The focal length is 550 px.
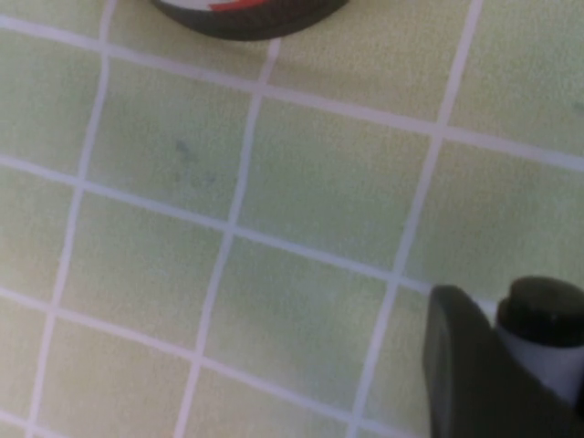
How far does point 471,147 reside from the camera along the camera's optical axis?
0.142 m

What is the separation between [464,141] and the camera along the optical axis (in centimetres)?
14.2

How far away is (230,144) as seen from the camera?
0.513 ft

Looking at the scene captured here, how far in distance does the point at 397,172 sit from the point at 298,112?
31 millimetres

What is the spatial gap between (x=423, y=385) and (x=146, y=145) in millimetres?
103

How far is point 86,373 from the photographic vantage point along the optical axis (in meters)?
0.173

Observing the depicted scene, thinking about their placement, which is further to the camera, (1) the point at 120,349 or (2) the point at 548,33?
(1) the point at 120,349

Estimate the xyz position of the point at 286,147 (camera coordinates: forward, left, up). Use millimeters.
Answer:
(153, -1, 22)

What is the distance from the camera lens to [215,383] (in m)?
0.163

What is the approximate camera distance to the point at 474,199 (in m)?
0.143

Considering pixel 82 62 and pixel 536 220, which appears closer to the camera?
pixel 536 220

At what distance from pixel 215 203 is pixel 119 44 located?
5.4 cm

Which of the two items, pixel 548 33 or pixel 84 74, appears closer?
pixel 548 33

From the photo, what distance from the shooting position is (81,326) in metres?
0.172

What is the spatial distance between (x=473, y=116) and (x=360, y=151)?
0.029m

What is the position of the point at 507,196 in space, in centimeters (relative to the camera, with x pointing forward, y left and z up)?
(14.1, -5.7, 0.7)

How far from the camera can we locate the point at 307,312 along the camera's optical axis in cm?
15.5

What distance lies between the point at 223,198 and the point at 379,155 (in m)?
0.046

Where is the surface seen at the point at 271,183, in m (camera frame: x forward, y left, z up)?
(0.155, 0.004, 0.012)

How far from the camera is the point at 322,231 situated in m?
0.152

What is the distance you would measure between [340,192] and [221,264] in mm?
41
